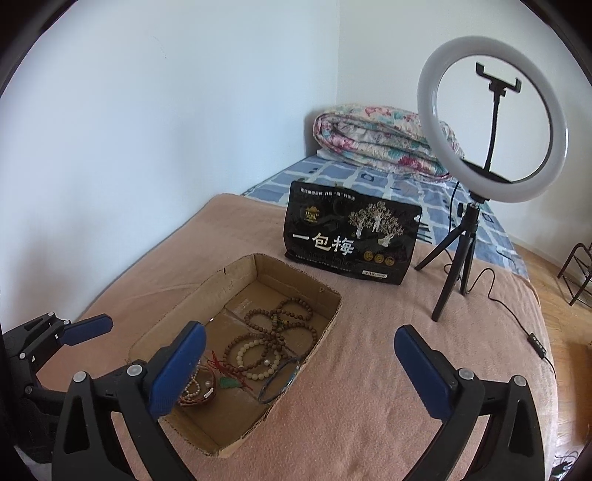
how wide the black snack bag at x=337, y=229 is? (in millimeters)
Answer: About 149 millimeters across.
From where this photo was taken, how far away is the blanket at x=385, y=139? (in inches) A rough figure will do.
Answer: I'd say 35 inches.
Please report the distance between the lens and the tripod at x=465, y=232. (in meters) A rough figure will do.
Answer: Estimated at 0.30 meters.
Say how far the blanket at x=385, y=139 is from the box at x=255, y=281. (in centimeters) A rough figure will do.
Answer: The distance is about 91 centimeters.
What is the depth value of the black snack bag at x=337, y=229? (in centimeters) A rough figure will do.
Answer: Depth: 39 centimeters.
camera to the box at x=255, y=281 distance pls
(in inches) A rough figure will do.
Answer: I'd say 15 inches.
